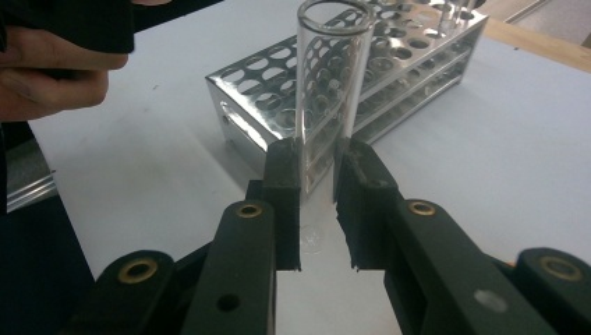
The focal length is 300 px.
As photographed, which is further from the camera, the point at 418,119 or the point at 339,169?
the point at 418,119

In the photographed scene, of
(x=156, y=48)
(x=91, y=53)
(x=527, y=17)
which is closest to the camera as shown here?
(x=91, y=53)

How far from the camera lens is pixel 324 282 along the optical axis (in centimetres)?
20.5

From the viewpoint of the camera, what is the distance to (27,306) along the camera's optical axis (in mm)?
244

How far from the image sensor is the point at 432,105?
1.023 ft

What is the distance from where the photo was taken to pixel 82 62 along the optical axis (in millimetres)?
158

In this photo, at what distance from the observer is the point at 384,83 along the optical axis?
226mm

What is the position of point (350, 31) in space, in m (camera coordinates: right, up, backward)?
(0.012, 0.029, -0.064)

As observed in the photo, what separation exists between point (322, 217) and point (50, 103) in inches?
6.32

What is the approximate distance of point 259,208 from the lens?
7.5 centimetres

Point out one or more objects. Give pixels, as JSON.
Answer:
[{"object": "clear glass tube", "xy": [328, 90]}]

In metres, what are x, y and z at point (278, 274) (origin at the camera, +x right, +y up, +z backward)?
(-0.011, -0.074, -0.211)

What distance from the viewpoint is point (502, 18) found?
1753mm

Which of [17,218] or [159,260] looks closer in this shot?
[159,260]

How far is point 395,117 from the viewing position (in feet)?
0.93

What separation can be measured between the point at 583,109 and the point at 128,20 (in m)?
0.39

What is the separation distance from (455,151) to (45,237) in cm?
39.0

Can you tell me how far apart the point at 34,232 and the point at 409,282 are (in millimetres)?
357
